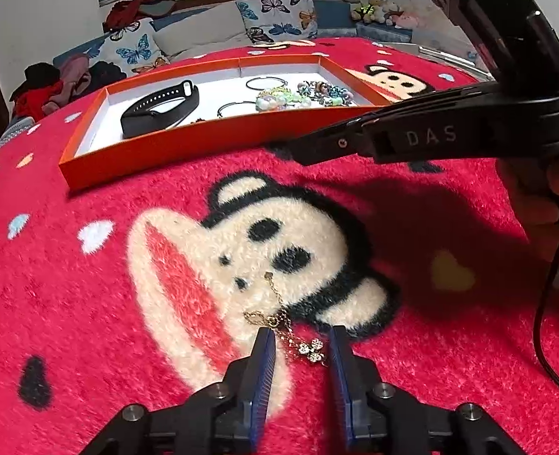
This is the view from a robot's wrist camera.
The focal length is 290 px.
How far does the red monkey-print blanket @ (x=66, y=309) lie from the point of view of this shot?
14 cm

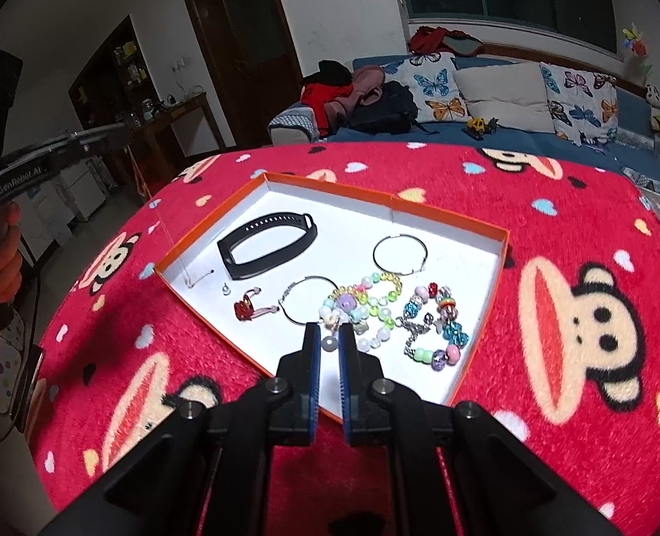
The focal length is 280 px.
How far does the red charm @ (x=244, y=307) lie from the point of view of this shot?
23 cm

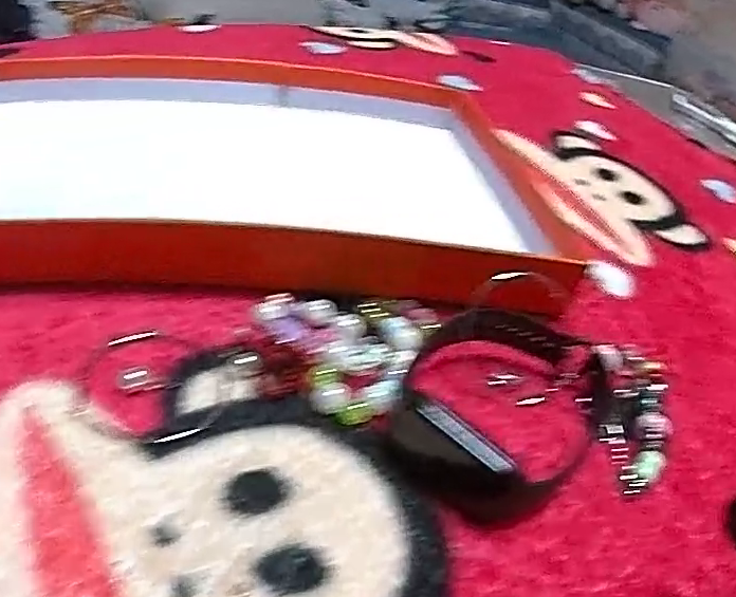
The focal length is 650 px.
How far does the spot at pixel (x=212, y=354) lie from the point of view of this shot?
22 cm

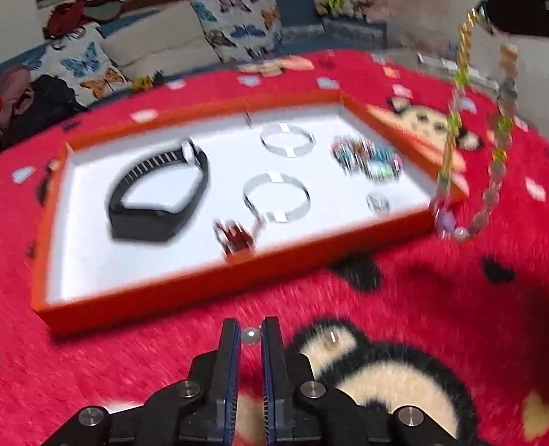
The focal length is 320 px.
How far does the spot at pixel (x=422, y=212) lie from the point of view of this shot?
20 cm

